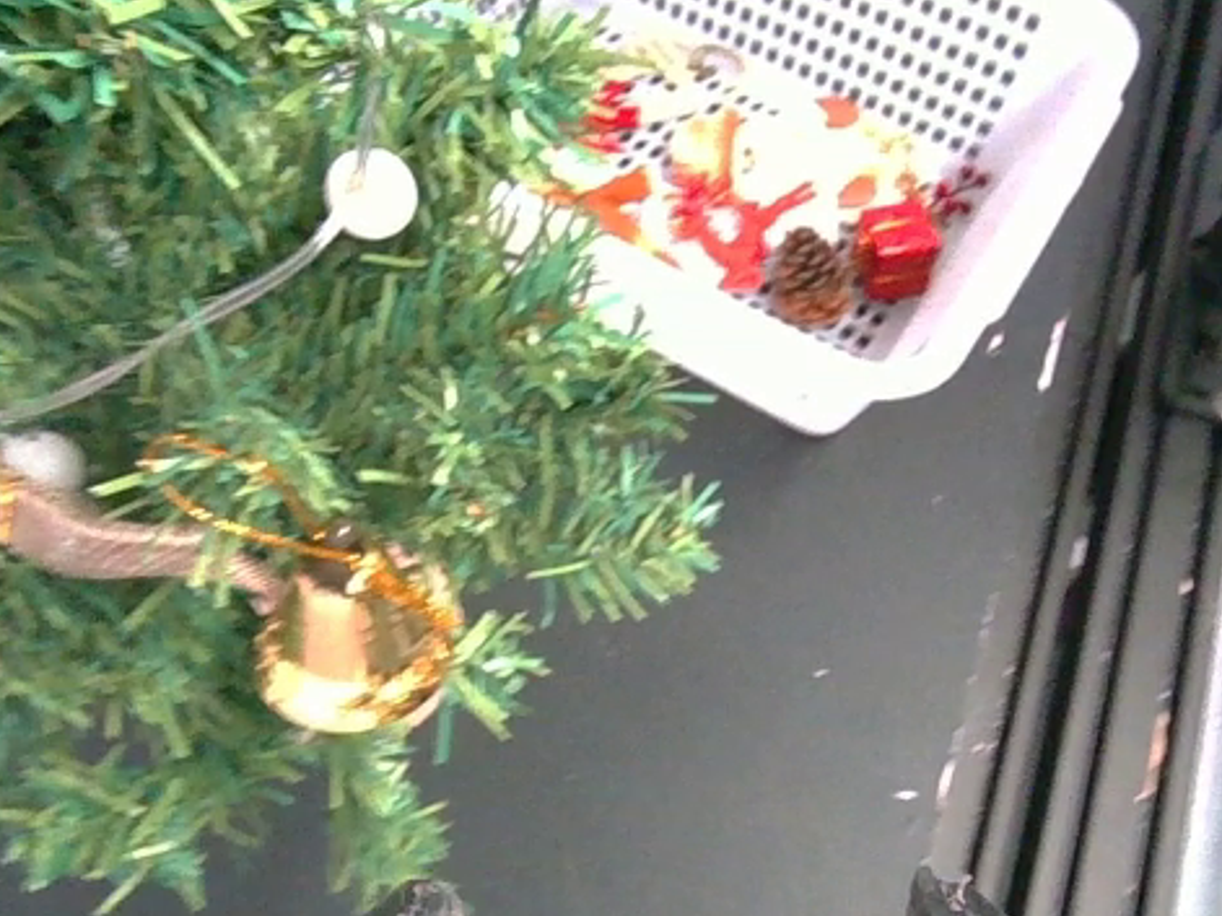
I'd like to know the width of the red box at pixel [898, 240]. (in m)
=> 0.04 meters
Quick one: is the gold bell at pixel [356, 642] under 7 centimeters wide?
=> yep
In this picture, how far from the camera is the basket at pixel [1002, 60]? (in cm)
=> 51 centimeters
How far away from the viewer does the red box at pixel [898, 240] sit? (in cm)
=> 49 centimeters
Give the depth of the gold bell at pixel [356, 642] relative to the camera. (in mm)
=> 179 millimeters
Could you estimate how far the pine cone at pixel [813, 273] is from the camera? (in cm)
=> 50 centimeters
